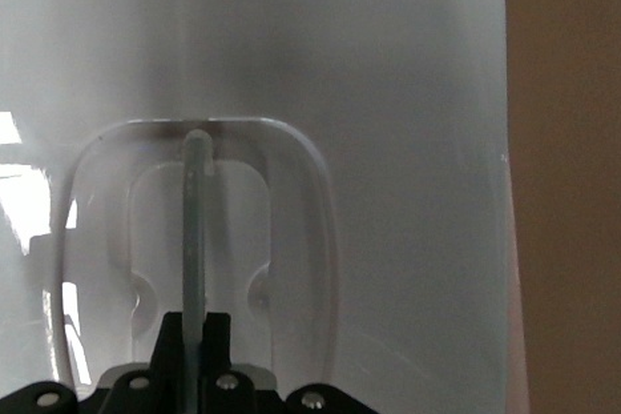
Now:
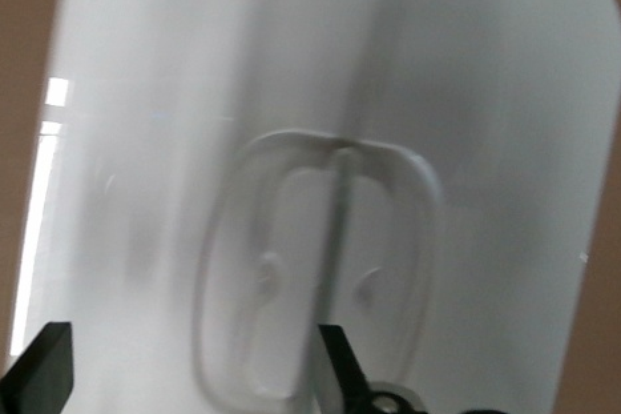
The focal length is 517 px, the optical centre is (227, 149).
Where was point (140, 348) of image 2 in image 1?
hidden
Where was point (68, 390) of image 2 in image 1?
on the gripper
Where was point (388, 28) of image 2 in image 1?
out of view
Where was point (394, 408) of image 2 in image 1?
on the gripper
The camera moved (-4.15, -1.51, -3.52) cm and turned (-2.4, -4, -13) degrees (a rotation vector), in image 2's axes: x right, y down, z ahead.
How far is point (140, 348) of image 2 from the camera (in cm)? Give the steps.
Same point in image 1: hidden, so can't triangulate
Depth ≈ 21.1 cm
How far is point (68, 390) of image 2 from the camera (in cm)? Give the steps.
Same point in image 1: it moves with the camera, so can't triangulate
Depth ≈ 15.0 cm
